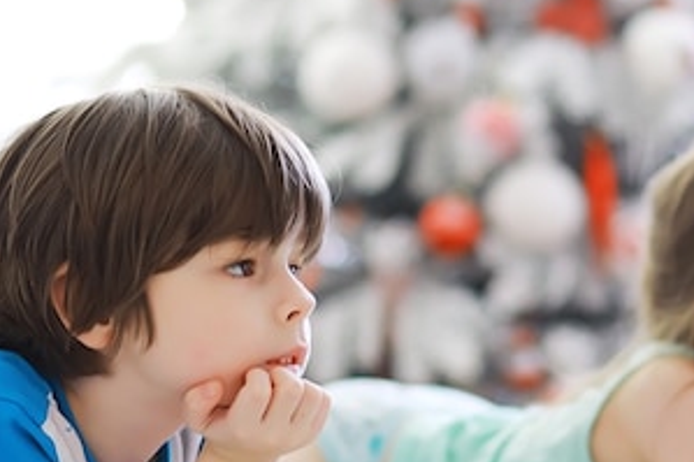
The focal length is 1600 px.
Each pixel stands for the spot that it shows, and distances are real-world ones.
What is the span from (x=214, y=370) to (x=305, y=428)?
0.08 m

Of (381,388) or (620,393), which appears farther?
(381,388)

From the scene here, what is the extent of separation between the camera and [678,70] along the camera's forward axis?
8.97 feet

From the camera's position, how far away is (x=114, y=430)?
125 cm

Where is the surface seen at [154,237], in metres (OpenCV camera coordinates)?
(-0.14, 0.01, 1.16)

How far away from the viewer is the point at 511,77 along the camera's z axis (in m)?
2.81

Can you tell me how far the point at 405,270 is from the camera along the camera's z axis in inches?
114

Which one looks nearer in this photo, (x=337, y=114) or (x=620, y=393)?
(x=620, y=393)

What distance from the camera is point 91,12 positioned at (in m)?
3.33

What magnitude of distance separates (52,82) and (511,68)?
0.88m

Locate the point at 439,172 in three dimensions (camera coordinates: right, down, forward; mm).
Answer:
(169, -106, 2917)

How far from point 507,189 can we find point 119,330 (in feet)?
5.43

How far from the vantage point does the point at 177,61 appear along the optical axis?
298cm

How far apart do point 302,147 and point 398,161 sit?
1683 millimetres

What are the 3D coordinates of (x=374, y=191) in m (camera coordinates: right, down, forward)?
(0.05, -0.07, 2.99)

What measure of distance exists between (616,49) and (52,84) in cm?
106

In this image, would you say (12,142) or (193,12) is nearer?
(12,142)

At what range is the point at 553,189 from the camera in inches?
108

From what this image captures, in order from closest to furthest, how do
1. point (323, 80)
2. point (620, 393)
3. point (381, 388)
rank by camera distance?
point (620, 393), point (381, 388), point (323, 80)

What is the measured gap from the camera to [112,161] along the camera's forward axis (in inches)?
46.2

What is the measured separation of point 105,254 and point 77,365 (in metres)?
0.11

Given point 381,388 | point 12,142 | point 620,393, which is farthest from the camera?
point 381,388

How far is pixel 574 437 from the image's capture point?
1.72 m
